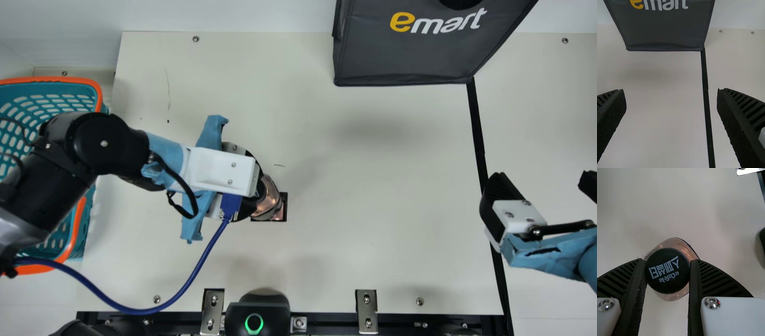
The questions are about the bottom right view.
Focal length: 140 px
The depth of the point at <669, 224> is 29 centimeters.
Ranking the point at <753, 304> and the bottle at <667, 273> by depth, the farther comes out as the bottle at <667, 273>.
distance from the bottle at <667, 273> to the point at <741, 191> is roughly 26 centimeters
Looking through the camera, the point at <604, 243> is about 29 centimeters away.
